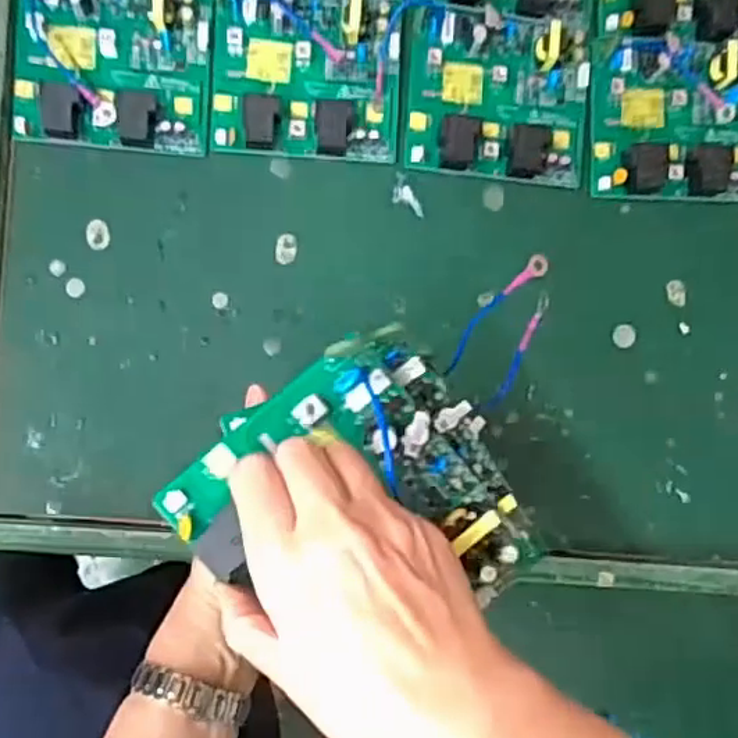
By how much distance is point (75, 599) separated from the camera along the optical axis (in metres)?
0.403

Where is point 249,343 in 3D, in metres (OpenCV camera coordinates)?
(-0.087, -0.016, 0.570)

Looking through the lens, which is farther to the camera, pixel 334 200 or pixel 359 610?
pixel 334 200

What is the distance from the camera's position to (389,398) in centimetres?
34.5

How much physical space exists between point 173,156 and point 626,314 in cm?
35.0

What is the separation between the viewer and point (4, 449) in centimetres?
53.3

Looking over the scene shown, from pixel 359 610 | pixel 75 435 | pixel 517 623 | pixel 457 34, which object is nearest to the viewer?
pixel 359 610

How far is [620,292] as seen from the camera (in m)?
0.608

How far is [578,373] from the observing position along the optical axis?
0.596 m

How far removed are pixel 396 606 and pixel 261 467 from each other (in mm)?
72

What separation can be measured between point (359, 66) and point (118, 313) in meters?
0.244

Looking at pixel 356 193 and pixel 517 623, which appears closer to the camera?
pixel 356 193

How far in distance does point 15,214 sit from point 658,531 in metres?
0.520

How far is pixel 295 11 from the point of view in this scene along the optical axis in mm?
581

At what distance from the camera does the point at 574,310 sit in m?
0.603

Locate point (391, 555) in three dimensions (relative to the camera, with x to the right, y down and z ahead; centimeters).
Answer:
(0.7, 6.3, 25.7)

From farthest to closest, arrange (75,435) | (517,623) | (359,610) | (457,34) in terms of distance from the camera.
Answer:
(517,623), (457,34), (75,435), (359,610)

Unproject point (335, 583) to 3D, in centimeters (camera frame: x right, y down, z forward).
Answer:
(-1.1, 7.0, 24.8)

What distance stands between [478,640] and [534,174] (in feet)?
1.363

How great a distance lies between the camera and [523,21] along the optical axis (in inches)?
24.00

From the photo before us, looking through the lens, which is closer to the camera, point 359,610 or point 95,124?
point 359,610

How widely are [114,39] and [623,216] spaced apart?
38.7cm

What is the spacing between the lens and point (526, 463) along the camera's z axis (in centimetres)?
58.9
